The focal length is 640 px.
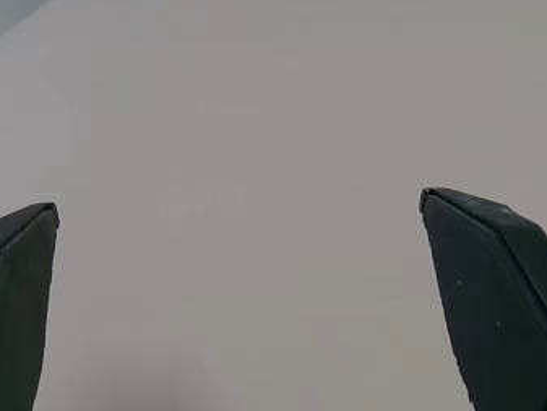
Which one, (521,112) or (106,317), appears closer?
(106,317)

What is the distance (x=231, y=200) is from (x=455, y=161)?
0.124 metres

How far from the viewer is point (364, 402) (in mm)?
218

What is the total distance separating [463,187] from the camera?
33.1 centimetres

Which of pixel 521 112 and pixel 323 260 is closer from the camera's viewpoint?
pixel 323 260

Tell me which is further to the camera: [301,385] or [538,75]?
[538,75]

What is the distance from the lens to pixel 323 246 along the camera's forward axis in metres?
0.289

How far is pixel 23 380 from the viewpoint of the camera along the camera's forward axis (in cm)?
9.7

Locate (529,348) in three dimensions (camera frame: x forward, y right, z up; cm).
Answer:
(8.8, 3.3, -1.9)

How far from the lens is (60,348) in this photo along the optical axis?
9.15 inches

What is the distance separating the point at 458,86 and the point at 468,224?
1.142ft

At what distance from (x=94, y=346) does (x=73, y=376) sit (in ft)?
0.049

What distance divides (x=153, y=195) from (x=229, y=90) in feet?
0.438

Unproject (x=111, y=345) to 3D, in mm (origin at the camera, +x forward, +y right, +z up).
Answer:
(234, -60, -52)

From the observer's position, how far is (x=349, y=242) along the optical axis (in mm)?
292

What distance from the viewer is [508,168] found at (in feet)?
1.140

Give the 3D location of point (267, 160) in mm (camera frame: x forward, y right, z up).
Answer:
(351, -4, 25)

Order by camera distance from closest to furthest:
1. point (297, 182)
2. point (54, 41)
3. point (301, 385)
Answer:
point (301, 385) → point (297, 182) → point (54, 41)

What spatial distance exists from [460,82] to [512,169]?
0.114 m

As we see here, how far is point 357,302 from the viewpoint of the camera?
0.847 ft

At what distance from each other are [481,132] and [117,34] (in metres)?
0.300

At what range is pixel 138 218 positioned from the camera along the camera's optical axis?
0.303m

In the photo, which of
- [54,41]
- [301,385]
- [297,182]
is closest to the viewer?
[301,385]
